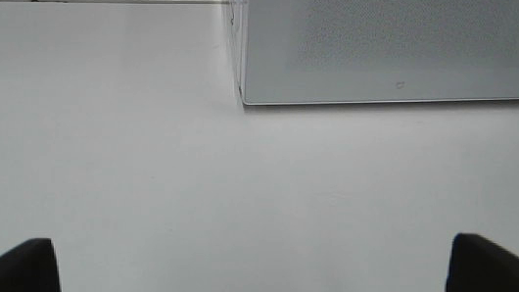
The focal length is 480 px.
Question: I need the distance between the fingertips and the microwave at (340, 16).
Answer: The fingertips are 377 mm from the microwave.

